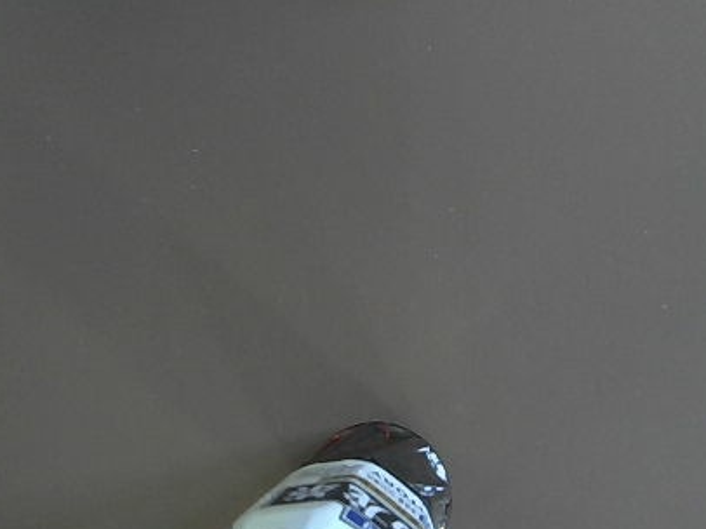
**Question:** I'd like the distance from the camera to the spot at pixel (576, 488). A rough figure will do.
**Answer:** 356 millimeters

**Question:** How far is the spot at pixel (529, 122) from me, looking through this camera? A rough figure will do.
**Answer:** 370 millimeters

**Question:** What's the distance to the spot at pixel (386, 374) from the camera position? A rough figure will do.
**Answer:** 372 millimeters

**Question:** Find the depth of the spot at pixel (578, 521). A rough figure will do.
**Answer:** 355 millimeters

**Question:** So is the spot at pixel (576, 176) further from the camera than 270 millimeters, would you say?
**Answer:** Yes

